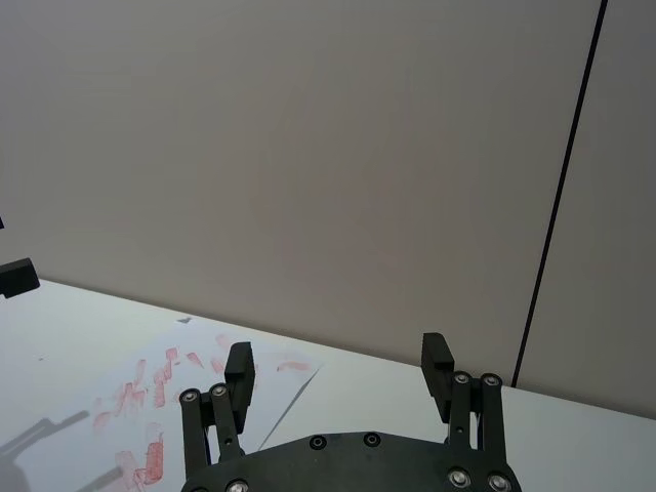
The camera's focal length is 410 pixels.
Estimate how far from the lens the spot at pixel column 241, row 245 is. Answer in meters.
0.483
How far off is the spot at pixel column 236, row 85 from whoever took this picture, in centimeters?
40.6
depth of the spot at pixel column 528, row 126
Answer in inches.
13.1
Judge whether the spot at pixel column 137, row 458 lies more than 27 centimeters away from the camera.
Yes
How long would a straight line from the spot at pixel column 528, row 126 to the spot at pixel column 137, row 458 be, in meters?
0.434
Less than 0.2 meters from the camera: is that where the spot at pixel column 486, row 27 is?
No
